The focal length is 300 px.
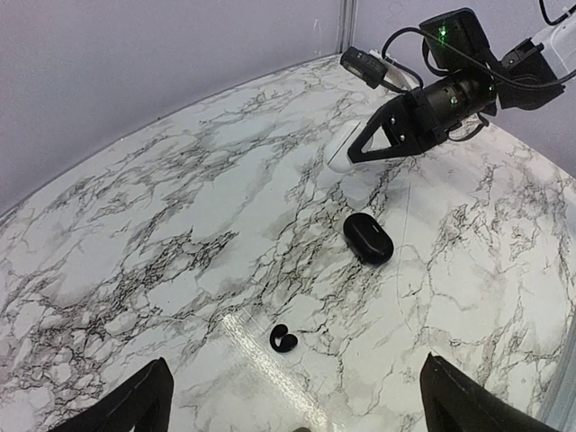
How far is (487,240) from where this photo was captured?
335 mm

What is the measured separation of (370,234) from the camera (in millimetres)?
315

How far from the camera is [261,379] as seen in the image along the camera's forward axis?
0.241 meters

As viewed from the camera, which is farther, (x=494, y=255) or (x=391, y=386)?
(x=494, y=255)

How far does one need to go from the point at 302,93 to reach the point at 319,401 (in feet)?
1.732

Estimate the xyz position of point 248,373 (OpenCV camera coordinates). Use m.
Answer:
(-0.040, 0.133, 0.244)

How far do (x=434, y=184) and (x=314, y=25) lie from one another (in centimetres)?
53.0

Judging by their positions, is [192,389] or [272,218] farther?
[272,218]

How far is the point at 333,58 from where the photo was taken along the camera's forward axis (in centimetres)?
70.1

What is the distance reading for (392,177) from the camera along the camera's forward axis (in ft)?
1.327

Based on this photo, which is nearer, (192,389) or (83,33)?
(192,389)

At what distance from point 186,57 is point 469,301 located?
0.604 metres

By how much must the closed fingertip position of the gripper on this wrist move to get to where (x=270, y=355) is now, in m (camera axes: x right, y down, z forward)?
(-0.022, 0.067, 0.163)

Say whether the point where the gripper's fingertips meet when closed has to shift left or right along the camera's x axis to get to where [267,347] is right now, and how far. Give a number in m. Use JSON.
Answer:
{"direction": "left", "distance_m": 0.024}

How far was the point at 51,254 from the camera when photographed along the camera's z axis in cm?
31.8

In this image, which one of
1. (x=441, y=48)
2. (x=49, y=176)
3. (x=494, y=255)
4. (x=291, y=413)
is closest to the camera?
(x=291, y=413)

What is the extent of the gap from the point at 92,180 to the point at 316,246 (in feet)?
1.198

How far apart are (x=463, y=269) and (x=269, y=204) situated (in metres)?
0.244

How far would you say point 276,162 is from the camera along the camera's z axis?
16.63 inches

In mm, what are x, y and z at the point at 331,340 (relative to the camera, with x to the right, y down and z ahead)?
(35, 109, 265)

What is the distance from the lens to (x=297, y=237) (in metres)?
0.340

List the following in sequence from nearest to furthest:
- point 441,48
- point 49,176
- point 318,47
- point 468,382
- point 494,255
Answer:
point 468,382 → point 441,48 → point 494,255 → point 49,176 → point 318,47

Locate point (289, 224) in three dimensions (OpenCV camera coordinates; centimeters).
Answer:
(-0.5, 0.3, 35.2)

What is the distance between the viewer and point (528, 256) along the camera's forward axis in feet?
1.041

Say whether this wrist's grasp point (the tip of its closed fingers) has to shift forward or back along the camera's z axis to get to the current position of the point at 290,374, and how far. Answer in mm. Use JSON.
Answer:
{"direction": "forward", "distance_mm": 151}

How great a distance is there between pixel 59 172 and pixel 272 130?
397mm

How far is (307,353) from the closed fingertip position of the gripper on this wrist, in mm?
177
